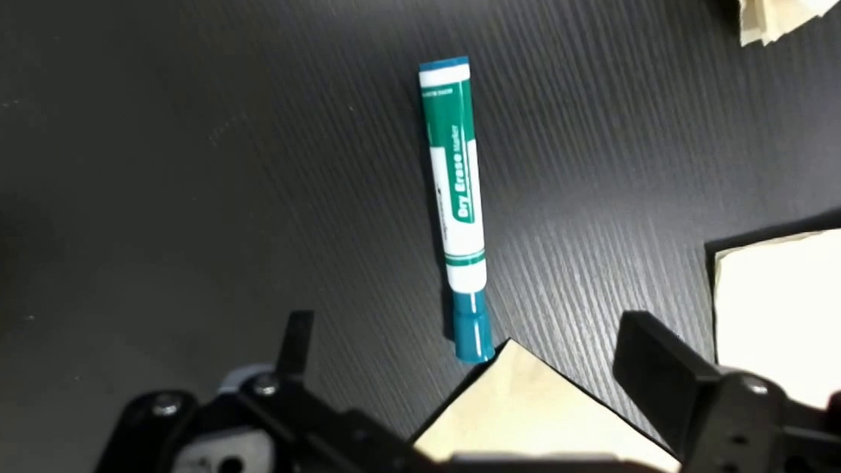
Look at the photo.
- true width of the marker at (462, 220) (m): 0.018
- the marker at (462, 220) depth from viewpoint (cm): 23.4
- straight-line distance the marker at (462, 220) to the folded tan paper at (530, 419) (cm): 11.8
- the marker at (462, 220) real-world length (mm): 135
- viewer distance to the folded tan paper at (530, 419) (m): 0.284
